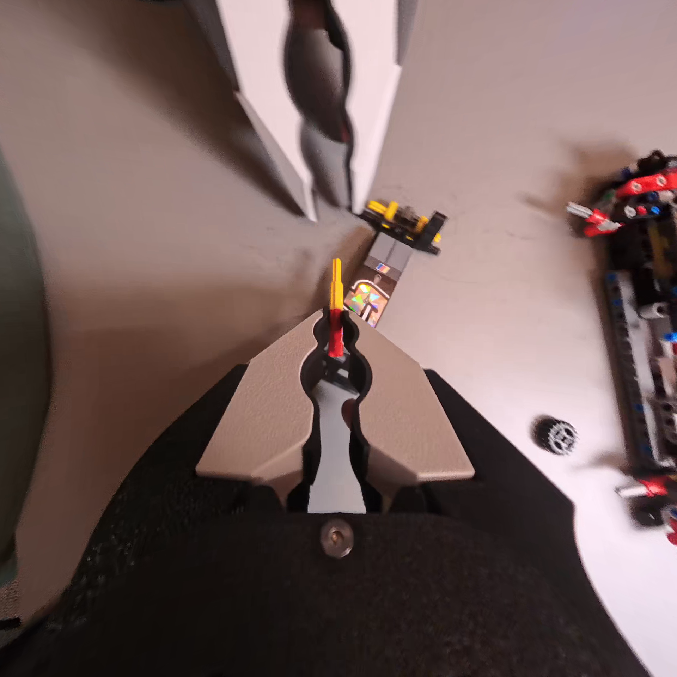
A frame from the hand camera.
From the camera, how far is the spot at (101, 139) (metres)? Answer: Looks like 0.170m.
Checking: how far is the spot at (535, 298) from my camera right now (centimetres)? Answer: About 18.0cm.
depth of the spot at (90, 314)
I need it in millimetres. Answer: It's about 161mm away.
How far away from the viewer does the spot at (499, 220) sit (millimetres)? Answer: I'd say 183mm.
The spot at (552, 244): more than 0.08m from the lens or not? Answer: yes
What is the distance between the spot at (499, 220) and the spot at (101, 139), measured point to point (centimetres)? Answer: The distance is about 25.0cm.
